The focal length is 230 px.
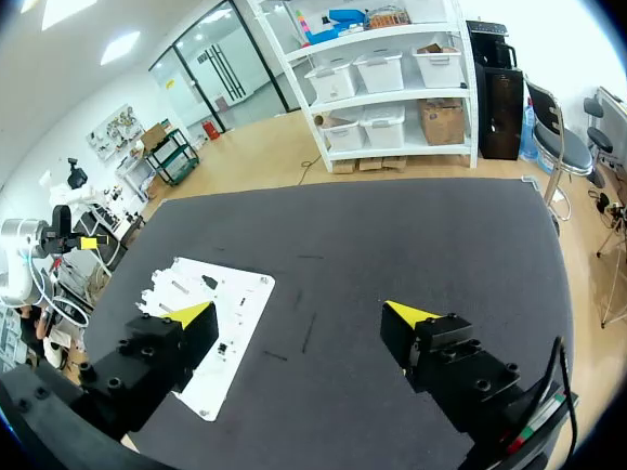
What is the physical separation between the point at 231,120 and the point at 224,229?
3.501 m

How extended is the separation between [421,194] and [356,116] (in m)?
1.234

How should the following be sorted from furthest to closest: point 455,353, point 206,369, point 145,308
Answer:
point 145,308 → point 206,369 → point 455,353

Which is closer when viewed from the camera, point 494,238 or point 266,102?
point 494,238

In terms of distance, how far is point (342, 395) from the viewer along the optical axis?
0.716 feet

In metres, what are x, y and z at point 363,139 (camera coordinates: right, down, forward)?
(0.344, -0.653, 1.450)

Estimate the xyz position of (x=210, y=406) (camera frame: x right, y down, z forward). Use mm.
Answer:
(-147, 253, 239)

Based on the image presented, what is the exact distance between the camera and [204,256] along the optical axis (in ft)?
1.540

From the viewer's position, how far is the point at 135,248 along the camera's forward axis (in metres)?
0.652

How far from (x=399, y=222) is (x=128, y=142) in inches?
161.23

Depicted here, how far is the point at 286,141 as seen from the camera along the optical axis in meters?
2.300

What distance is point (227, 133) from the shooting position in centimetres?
335.3

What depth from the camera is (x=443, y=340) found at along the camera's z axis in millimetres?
70

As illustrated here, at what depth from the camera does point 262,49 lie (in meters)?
2.223

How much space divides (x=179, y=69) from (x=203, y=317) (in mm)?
4210

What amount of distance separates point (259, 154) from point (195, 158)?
47.56 inches

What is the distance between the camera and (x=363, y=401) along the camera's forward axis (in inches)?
8.11

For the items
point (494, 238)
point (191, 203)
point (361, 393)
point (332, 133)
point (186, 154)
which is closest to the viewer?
point (361, 393)

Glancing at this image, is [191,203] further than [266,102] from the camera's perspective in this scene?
No

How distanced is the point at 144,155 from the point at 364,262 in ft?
11.935

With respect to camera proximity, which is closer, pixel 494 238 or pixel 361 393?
pixel 361 393

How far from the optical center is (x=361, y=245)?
13.64 inches

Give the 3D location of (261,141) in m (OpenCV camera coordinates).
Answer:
(-0.625, -1.128, 2.556)
